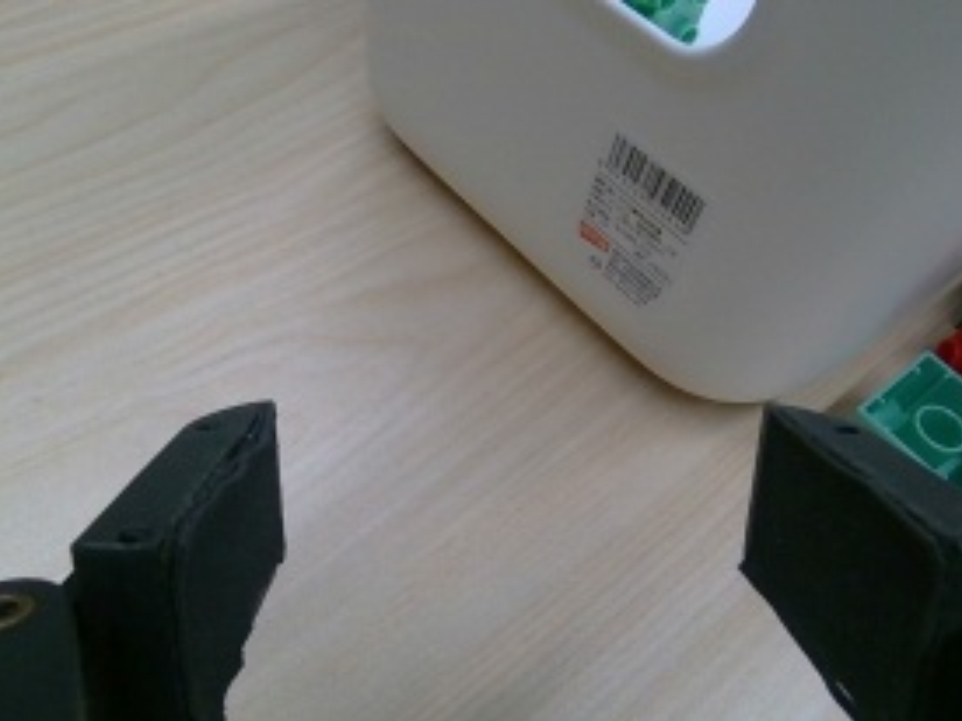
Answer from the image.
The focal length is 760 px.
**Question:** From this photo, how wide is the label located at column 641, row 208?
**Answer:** Approx. 26 millimeters

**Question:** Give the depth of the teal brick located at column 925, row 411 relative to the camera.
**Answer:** Approx. 181 millimeters

